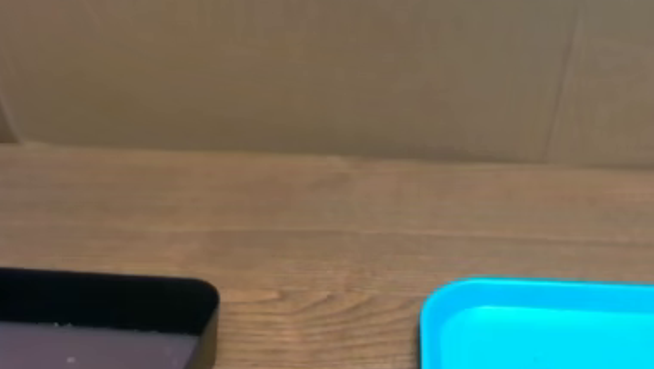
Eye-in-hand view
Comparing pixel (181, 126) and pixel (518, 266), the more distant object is pixel (181, 126).
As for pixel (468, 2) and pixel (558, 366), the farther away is pixel (468, 2).
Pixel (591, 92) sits 22 inches from the camera.
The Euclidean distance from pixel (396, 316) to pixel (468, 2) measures 13 inches.
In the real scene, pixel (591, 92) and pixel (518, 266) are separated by 10 inches, point to point.
